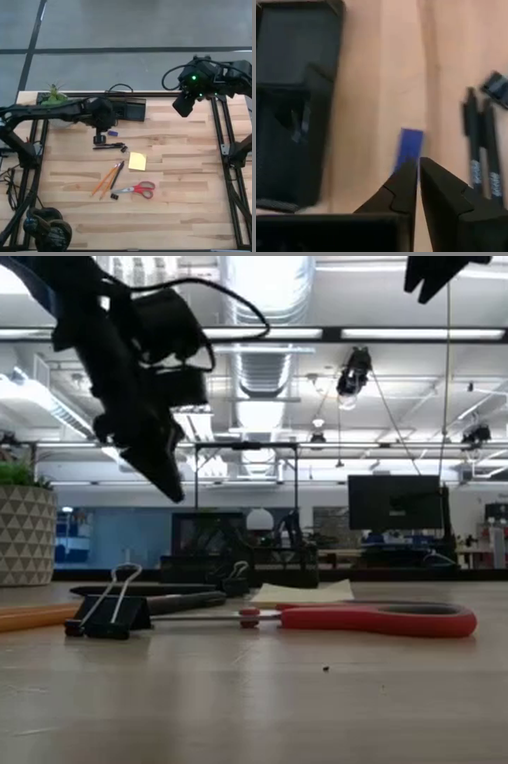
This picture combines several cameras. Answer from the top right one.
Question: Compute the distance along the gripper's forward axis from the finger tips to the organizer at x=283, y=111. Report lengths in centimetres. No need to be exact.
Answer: 11 centimetres

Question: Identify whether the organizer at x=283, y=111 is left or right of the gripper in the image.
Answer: Left

